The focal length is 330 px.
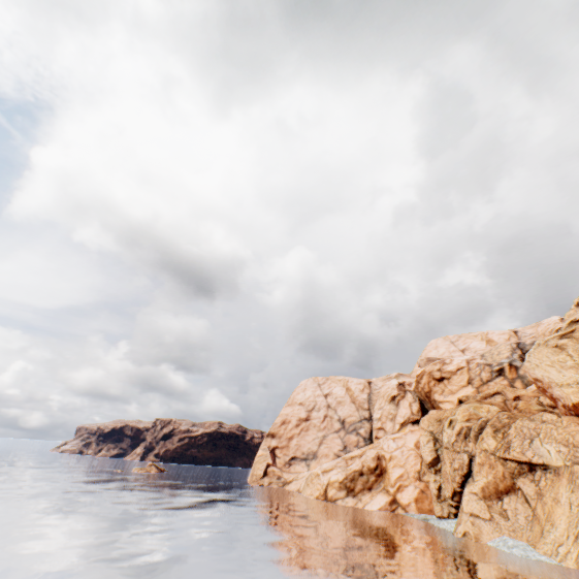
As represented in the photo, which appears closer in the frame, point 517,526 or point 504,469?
point 517,526

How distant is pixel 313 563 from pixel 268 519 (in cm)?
1520

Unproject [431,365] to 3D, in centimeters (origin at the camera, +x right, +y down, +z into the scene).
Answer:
(2869, 1567, 6631)

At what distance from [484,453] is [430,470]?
813 cm

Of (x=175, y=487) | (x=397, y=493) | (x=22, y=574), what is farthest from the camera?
(x=175, y=487)

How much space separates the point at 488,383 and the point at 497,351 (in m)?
8.55

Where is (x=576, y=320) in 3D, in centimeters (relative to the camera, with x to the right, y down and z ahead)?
(3771, 426, 4340)

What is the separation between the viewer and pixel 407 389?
235 ft

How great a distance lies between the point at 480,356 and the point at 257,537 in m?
56.1

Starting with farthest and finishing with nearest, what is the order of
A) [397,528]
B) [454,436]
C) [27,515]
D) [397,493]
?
[397,493]
[454,436]
[397,528]
[27,515]

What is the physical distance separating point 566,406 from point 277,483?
54188mm

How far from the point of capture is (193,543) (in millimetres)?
25884

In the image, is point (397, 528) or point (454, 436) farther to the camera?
point (454, 436)

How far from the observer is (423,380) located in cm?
6601

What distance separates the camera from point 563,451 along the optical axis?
36.1 meters

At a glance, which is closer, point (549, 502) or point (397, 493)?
point (549, 502)

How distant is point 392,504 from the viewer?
4897cm

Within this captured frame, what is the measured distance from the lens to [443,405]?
60437 mm

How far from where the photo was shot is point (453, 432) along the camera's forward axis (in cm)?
4352

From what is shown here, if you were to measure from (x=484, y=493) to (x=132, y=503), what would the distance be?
137 ft

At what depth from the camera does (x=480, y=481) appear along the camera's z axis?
123ft

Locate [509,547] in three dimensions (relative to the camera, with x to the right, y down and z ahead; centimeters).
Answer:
(2074, 2448, 3081)

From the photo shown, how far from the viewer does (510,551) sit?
30.2 meters
